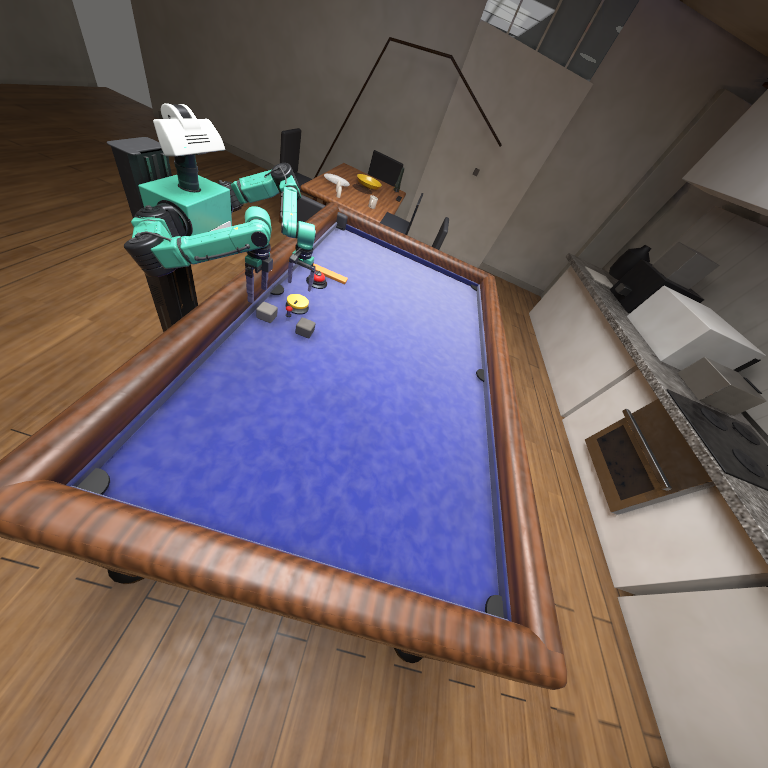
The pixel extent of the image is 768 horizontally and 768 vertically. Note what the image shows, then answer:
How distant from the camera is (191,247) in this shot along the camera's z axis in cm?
70.6

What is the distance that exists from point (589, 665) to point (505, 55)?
18.125 ft

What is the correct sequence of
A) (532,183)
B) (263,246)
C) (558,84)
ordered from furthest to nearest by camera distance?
(532,183)
(558,84)
(263,246)

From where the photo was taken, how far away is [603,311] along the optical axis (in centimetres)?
274.7

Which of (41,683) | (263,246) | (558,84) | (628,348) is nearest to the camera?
(263,246)

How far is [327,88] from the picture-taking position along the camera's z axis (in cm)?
365.5

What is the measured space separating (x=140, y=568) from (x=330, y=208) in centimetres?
215.1

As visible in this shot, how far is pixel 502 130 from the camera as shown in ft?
11.746

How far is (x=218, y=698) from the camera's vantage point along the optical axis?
1.060m

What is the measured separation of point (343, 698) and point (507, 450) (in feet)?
4.081

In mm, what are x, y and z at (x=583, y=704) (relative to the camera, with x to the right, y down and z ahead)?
(1025, 1646, 1432)

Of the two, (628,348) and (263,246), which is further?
(628,348)

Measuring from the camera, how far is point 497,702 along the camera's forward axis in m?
1.324

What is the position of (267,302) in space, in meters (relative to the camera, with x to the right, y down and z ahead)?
(-0.557, -0.390, 1.333)

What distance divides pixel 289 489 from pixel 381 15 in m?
5.054

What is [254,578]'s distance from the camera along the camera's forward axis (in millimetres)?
602

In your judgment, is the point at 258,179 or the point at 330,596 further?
the point at 258,179

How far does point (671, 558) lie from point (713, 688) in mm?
552

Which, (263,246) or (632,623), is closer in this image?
(263,246)

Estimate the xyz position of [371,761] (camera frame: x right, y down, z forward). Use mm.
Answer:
(-49, 1474, 1088)

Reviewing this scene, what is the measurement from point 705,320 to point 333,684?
331.3 centimetres

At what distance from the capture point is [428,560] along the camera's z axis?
85.5 centimetres

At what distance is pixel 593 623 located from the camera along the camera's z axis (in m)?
1.705
